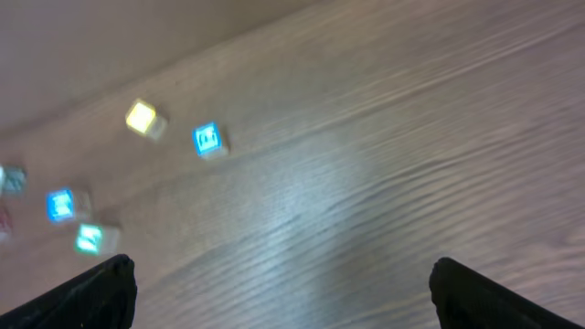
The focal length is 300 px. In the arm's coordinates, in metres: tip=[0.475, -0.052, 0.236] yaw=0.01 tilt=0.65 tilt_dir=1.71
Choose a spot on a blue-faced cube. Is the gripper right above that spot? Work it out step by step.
Blue-faced cube: at (210, 146)
Where the gripper would land: (312, 242)
Error right in the picture ≈ -0.114 m
Error up in the picture ≈ 0.106 m
Picture right, in the arm's axes = (cos(yaw), sin(yaw)) = (cos(0.01), sin(0.01)) = (1.000, 0.010)
Picture up, in the arm's axes = (-sin(yaw), cos(yaw)) = (-0.010, 1.000)
Move = error right × picture right + error up × picture up = -0.114 × (1.000, 0.010) + 0.106 × (-0.010, 1.000) = (-0.115, 0.105) m
Target = tip + move = (0.475, -0.052) + (-0.115, 0.105) = (0.360, 0.053) m
Distance to move = √((-0.115)² + 0.105²) = 0.156 m
Lined up (within 0.02 m)? 0.156 ≥ 0.02, so no
